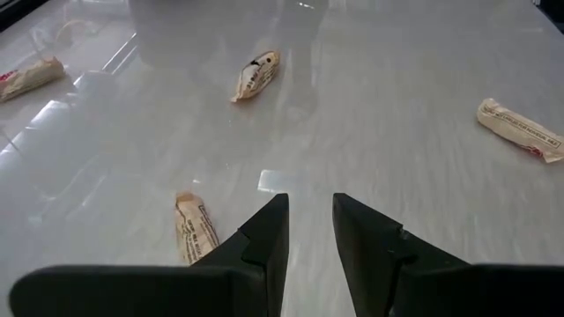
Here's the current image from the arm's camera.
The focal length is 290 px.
[request] Explaining to a person looking back at the camera: is the pale wrapper at 257,74 on their left or right relative to the tan candy wrapper at 509,124?
[reply] right
[request] If a flashlight at the tan candy wrapper at 509,124 were aimed straight at the pale wrapper at 257,74, which way across the photo would its beam point, right or left?
[reply] left
